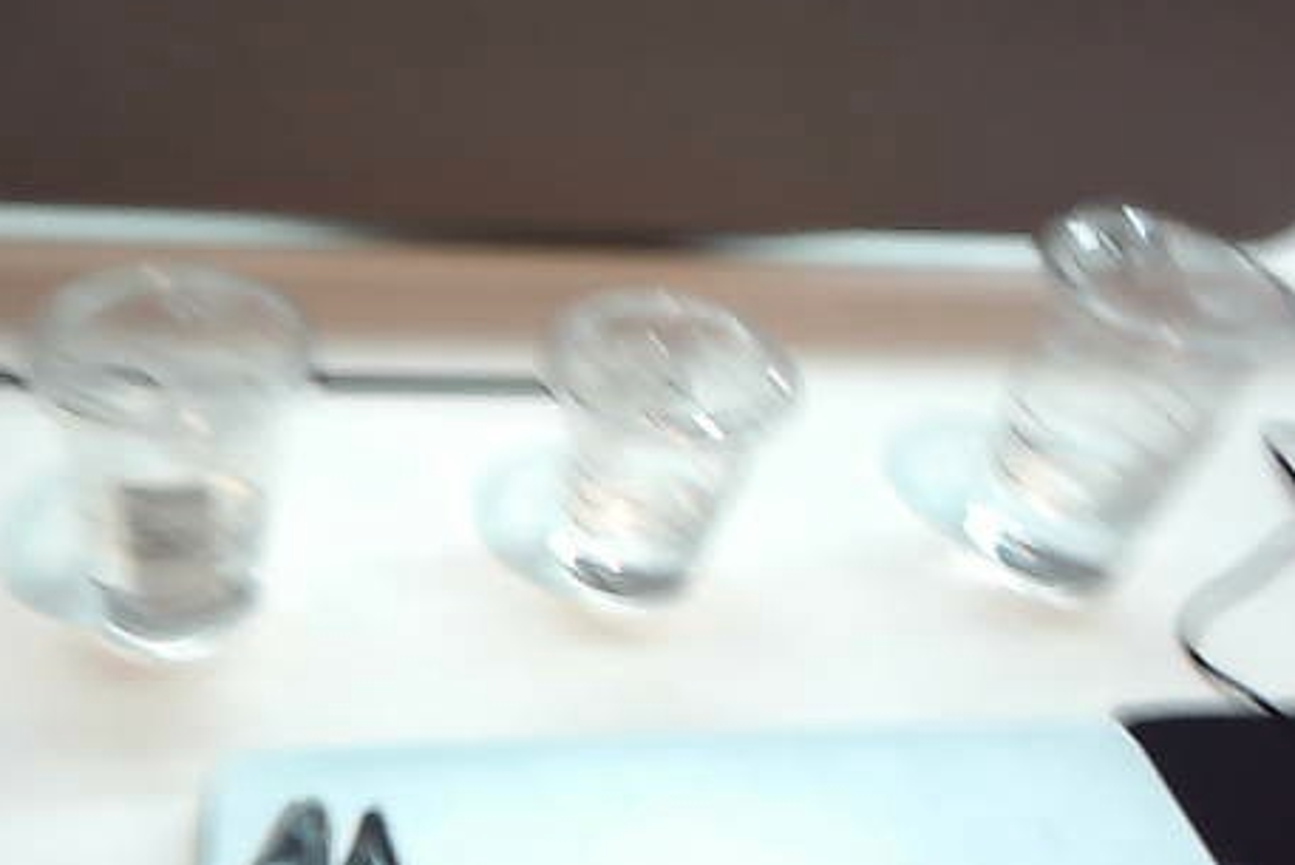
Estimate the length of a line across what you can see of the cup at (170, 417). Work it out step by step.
Actual size ≈ 14.4 cm
Opposite edges: (170, 268), (170, 656)
Size in pixels = 656 - 268 = 388 px
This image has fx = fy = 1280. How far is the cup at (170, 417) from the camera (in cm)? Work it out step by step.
Depth = focal length × actual size / size in pixels = 1280 × 14.4 / 388 = 47.5 cm
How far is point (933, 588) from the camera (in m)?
0.55
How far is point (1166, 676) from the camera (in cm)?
52.2
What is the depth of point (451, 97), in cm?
67.0
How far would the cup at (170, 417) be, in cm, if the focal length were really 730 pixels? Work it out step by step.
Depth = focal length × actual size / size in pixels = 730 × 14.4 / 388 = 27.1 cm
